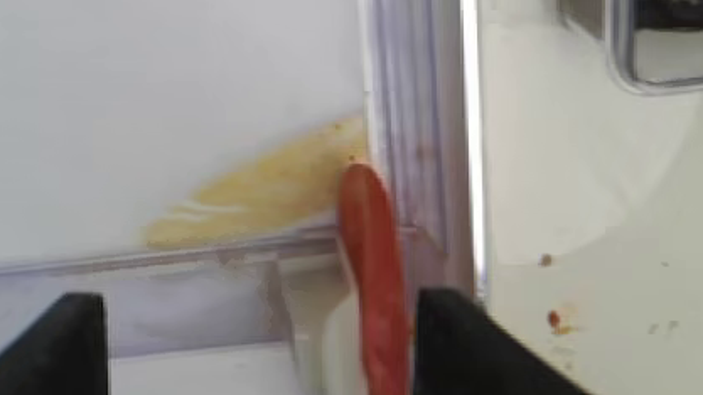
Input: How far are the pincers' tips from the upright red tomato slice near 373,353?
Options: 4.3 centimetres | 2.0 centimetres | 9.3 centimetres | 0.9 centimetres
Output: 9.3 centimetres
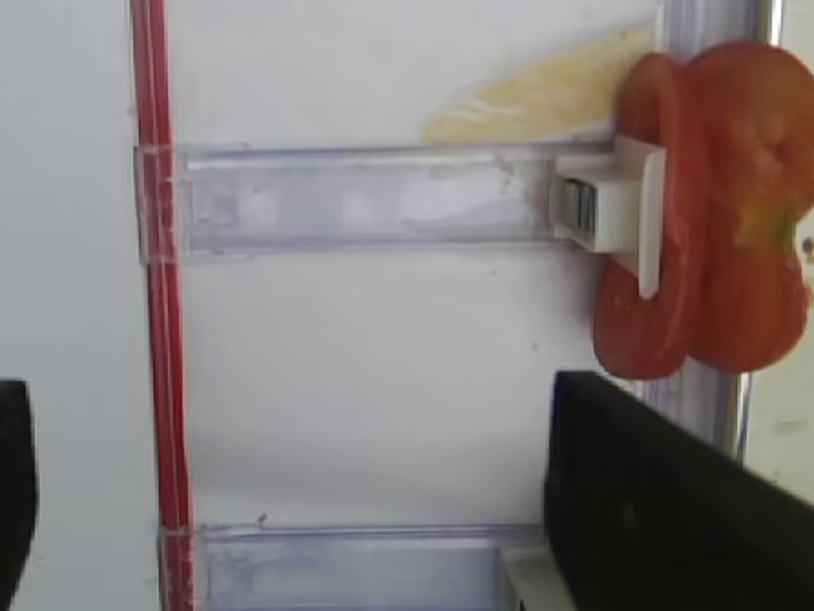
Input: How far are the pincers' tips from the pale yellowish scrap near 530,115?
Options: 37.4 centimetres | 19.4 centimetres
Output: 19.4 centimetres
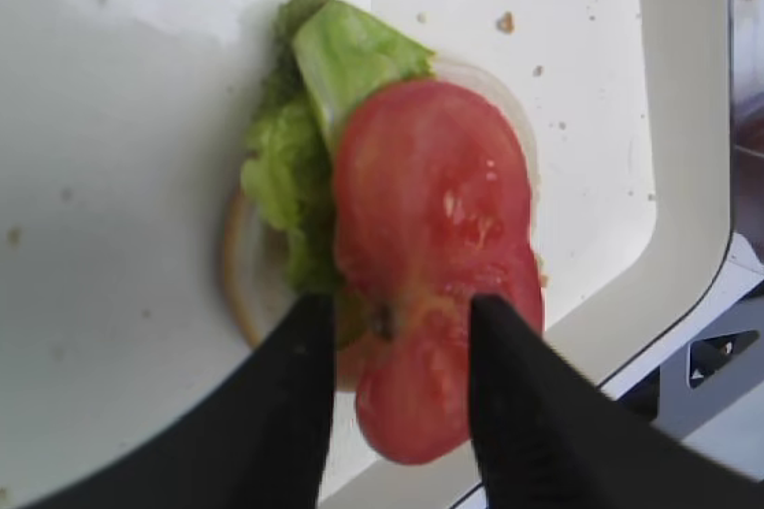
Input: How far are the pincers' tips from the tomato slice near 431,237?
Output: 2.1 centimetres
